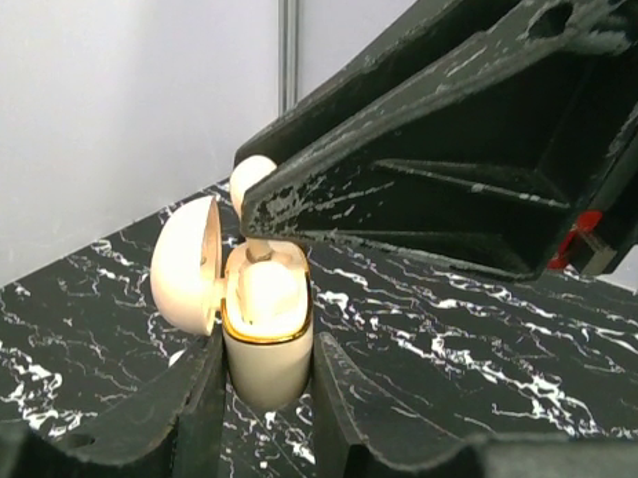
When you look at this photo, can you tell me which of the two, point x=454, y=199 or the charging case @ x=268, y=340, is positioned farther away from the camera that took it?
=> Point x=454, y=199 is the more distant one.
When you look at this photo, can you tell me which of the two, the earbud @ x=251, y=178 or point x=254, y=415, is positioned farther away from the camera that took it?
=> Point x=254, y=415 is the more distant one.
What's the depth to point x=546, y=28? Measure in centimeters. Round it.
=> About 12 cm.
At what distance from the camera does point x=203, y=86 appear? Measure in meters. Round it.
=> I'd say 0.85 m.
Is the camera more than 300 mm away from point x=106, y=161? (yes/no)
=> Yes.
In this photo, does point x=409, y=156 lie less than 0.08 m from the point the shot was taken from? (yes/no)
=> No.
